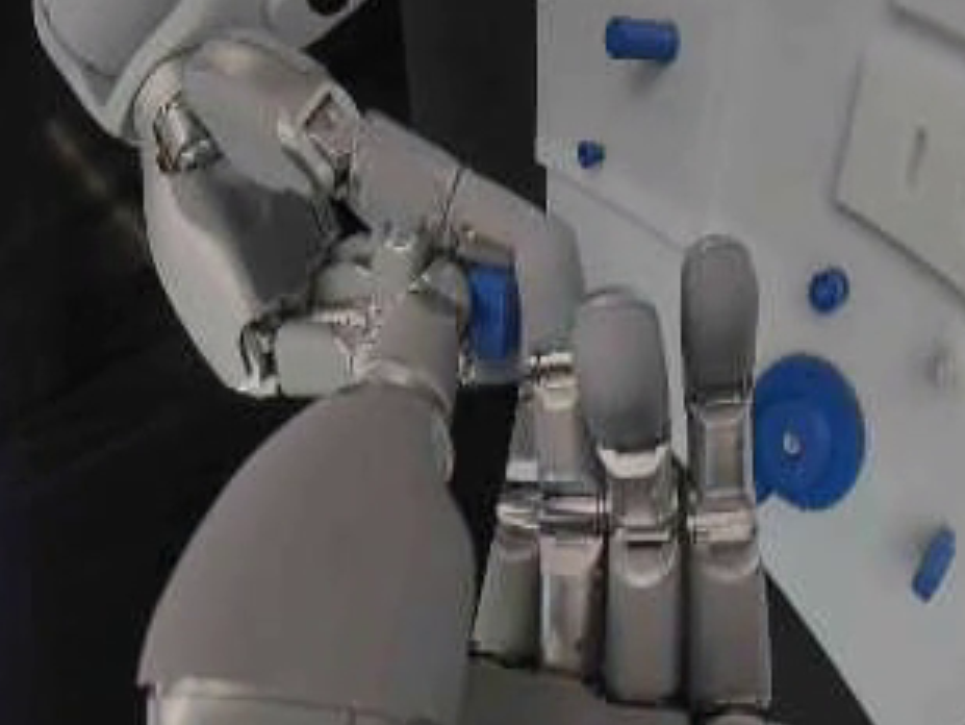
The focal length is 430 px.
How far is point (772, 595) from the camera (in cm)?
21.1
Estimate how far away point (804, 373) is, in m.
0.149
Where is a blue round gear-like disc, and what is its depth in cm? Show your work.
Pixel: (804, 429)
Edge pixels: (808, 354), (808, 510)
Size in the image = 510 - 354 = 156 px
Actual size ≈ 5.8 cm
Distance from the camera = focal length * actual size / size in the image = 430 * 5.8 / 156 = 16.0 cm
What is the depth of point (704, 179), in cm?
17.3
